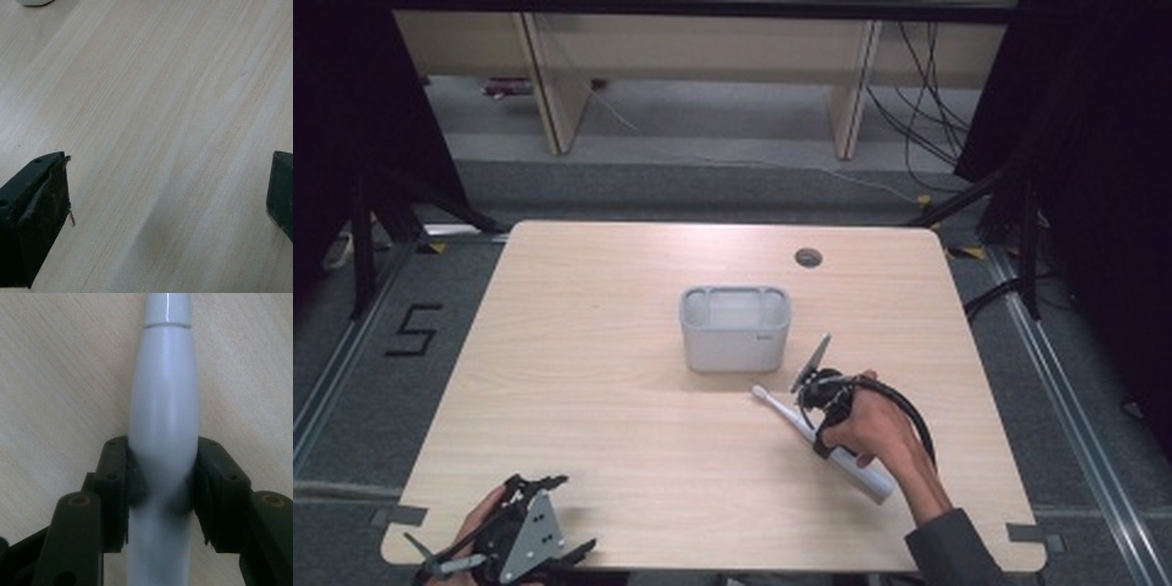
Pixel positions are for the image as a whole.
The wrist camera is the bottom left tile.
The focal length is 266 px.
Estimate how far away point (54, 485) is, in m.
0.119
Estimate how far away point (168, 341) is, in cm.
7.9
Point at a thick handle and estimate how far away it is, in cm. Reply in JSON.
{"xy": [164, 403], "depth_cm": 8.0}
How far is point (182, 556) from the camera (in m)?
0.091
